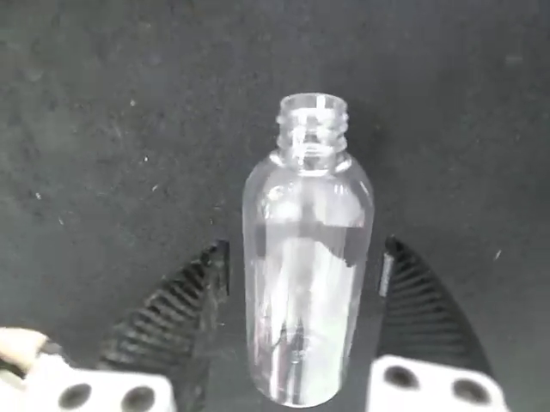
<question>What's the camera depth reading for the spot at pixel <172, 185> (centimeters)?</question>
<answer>about 16.5 cm</answer>
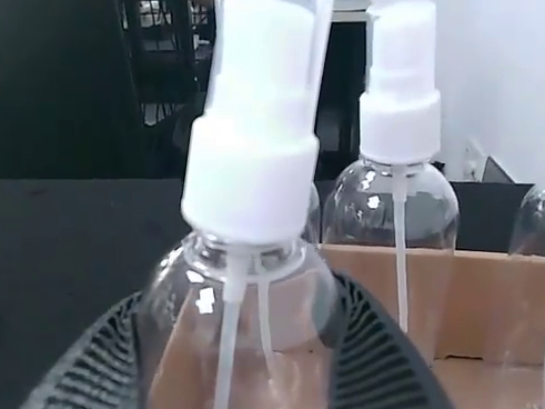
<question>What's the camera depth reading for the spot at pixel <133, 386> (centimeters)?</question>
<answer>about 9.1 cm</answer>
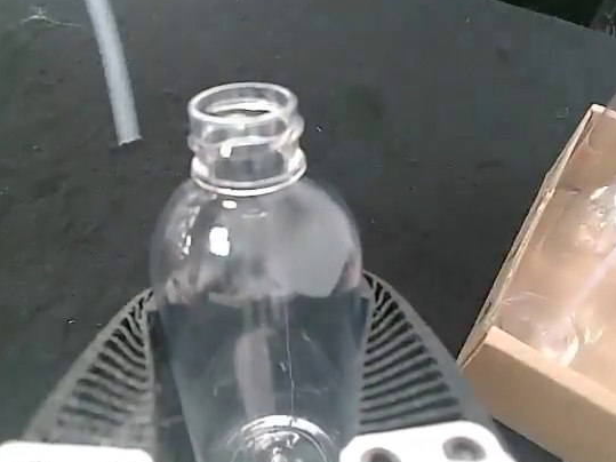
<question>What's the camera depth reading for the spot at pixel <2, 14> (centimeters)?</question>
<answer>about 32.7 cm</answer>
